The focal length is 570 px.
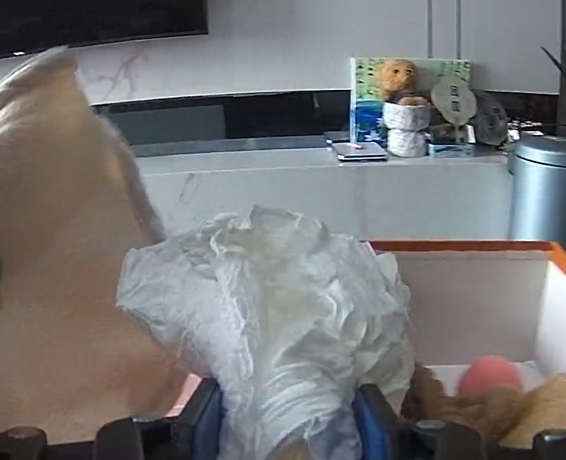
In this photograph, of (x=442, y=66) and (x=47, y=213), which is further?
(x=442, y=66)

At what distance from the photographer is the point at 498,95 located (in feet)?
5.928

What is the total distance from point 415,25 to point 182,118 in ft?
2.660

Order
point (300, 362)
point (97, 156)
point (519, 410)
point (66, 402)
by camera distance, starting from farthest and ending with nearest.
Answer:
1. point (519, 410)
2. point (97, 156)
3. point (66, 402)
4. point (300, 362)

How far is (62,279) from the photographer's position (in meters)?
0.195

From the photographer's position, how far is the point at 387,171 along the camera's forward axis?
1.630m

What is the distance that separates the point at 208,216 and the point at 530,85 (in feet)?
3.840

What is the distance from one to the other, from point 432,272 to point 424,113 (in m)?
1.338

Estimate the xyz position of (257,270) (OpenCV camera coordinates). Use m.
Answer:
(-0.007, 0.011, 0.160)

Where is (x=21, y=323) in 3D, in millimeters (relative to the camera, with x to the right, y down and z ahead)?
(-91, 32, 182)

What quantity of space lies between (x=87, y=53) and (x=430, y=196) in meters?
1.175

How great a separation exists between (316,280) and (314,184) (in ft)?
4.862

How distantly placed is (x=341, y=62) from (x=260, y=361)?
68.12 inches

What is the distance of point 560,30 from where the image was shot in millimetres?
1728

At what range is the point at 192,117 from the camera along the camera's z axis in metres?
1.816

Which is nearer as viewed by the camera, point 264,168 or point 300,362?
point 300,362

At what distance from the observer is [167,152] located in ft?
5.898

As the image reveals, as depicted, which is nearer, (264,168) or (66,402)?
(66,402)

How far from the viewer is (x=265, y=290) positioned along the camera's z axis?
15.7cm

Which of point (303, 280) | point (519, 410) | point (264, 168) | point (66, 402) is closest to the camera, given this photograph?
point (303, 280)

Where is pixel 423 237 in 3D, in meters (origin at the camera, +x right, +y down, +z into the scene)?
(0.425, 0.021, 1.701)

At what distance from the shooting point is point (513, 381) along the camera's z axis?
0.362 metres

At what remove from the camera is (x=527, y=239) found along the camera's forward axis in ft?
5.027
